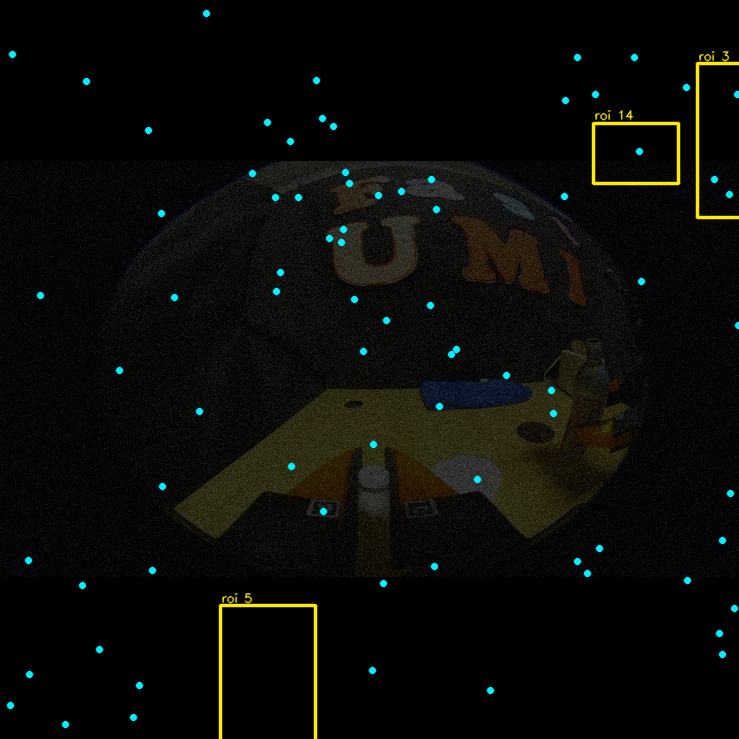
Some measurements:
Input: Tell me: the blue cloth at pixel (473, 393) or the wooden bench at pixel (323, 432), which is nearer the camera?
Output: wooden bench
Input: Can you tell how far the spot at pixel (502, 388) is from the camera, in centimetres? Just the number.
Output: 45.9
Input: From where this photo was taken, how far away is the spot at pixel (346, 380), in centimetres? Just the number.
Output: 65.9
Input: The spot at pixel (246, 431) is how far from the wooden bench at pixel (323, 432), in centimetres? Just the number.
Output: 44.1
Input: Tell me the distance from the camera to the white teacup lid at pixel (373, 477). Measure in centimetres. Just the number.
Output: 9.3
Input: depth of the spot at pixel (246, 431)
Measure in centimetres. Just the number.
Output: 57.4
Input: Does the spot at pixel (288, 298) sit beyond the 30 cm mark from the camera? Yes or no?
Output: Yes
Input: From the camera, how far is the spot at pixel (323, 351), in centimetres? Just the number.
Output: 63.3
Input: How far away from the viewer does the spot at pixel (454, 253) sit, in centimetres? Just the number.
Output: 43.2
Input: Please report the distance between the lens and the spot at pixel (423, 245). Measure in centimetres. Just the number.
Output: 44.7
